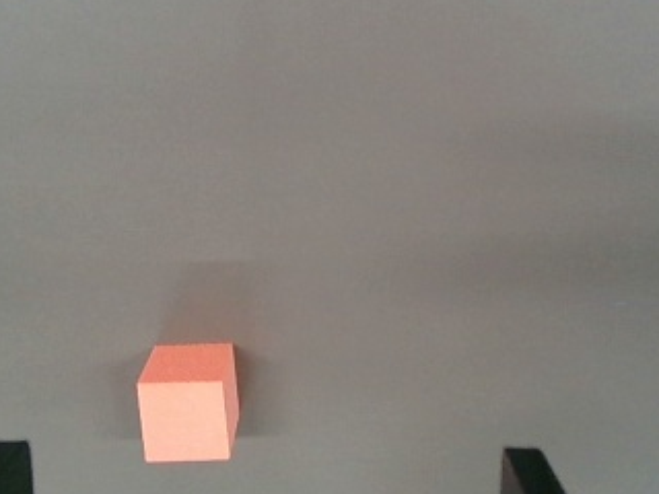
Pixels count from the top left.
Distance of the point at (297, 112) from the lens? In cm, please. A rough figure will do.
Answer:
Around 55 centimetres.
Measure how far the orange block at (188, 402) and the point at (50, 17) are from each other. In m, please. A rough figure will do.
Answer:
Around 0.28 metres.
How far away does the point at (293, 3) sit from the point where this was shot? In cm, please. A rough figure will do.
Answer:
Around 53 centimetres.
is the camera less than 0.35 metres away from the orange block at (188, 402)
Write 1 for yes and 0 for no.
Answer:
0
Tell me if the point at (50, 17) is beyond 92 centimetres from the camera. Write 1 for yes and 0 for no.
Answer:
0
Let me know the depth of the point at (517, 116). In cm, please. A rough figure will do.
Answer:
Around 55 centimetres.
